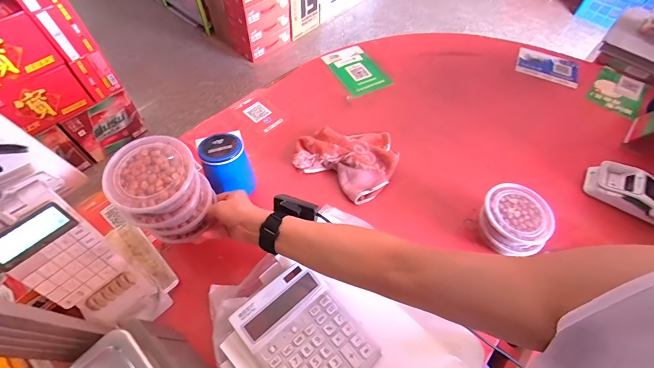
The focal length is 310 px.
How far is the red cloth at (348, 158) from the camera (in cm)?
66.2
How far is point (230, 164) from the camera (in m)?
0.537
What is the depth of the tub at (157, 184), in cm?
42.7
